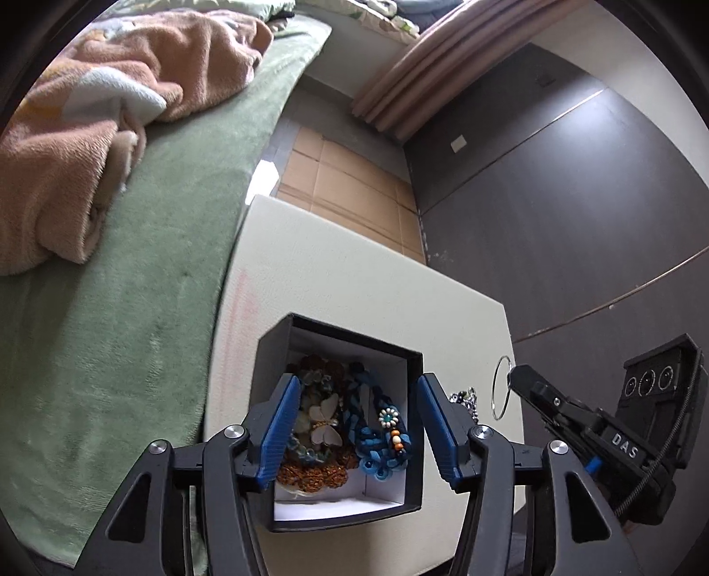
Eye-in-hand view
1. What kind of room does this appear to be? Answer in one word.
Bedroom
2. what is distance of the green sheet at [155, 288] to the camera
Roughly 5.8 in.
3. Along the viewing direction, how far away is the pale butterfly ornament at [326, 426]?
Roughly 6.6 in.
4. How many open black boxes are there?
Just one
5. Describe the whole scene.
An open black box with a white inside sits on a pale table and holds brown beads, a pale butterfly ornament and blue braided pieces. A bed with a green sheet and a pinkish-brown blanket is on the left, and a dark wall and a brown curtain are on the right. Gripper fingers with blue pads reach in from the bottom of the view.
